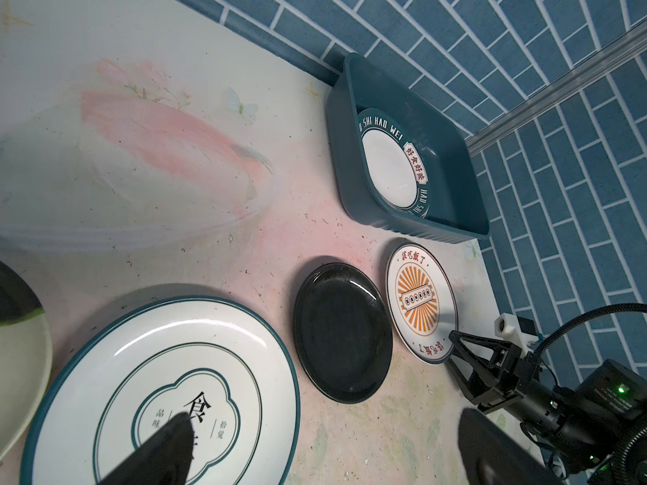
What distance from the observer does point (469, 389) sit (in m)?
0.389

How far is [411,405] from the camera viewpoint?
35.8 cm

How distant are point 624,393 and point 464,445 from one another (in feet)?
1.142

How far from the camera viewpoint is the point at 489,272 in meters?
0.710

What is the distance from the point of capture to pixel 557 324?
58.9 centimetres

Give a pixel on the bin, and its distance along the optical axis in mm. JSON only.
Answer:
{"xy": [339, 146], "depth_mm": 400}

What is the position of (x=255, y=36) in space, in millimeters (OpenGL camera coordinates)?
(-102, 284, -431)

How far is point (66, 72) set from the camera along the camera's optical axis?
250 millimetres

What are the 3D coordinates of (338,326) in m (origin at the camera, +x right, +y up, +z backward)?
(0.017, -0.096, -0.318)

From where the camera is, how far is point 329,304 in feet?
1.047

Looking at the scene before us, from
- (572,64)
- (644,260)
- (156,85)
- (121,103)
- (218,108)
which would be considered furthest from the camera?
(572,64)

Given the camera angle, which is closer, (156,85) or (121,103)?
(121,103)

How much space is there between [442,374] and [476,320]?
181 mm

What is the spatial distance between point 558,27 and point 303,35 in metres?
0.449

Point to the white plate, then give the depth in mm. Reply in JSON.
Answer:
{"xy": [386, 168], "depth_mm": 457}

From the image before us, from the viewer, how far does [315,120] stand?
43.5 cm

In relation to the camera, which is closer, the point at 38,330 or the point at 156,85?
the point at 38,330

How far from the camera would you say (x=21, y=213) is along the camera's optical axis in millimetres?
197

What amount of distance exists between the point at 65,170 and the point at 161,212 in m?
0.070

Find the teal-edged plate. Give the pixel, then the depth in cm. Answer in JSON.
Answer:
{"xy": [165, 390], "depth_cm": 20.6}
